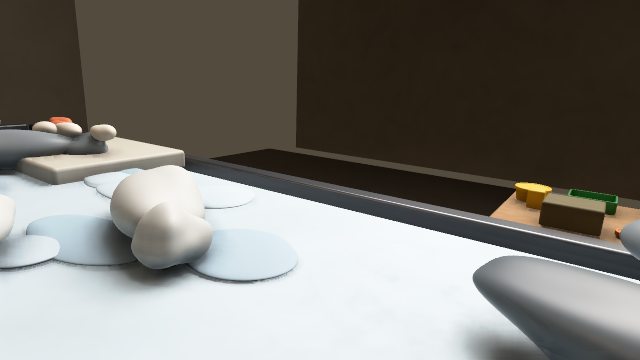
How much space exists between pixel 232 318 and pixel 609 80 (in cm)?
524.1

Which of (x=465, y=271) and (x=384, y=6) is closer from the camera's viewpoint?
(x=465, y=271)

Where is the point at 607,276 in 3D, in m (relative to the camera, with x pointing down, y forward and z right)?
(0.076, 0.320, 0.226)

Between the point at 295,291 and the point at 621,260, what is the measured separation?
17.99 inches

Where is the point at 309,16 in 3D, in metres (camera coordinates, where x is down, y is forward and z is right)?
(-2.591, 6.447, -0.166)

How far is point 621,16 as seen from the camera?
4219 mm

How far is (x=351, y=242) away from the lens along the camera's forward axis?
588mm

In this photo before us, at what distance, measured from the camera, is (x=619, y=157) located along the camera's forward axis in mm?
4438

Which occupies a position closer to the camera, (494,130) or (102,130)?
(102,130)

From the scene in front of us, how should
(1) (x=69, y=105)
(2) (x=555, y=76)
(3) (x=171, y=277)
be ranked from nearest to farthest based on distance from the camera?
1. (3) (x=171, y=277)
2. (1) (x=69, y=105)
3. (2) (x=555, y=76)

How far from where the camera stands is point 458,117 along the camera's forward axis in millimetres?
5370

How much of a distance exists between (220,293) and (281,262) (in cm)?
8.9

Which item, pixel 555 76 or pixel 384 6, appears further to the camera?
pixel 384 6

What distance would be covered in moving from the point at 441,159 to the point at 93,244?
545.6 cm

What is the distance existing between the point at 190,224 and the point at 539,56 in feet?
17.144

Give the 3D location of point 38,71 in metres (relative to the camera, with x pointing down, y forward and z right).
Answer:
(-0.952, 3.568, -2.469)

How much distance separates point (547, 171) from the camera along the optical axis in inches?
191.76

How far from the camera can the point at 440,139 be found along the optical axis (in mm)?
5563

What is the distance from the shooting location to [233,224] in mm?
644

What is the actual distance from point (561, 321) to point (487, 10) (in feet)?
17.910

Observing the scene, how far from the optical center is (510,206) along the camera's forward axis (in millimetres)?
1084

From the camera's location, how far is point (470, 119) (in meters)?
5.285

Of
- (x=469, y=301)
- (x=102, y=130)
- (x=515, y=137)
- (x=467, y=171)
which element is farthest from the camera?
(x=467, y=171)
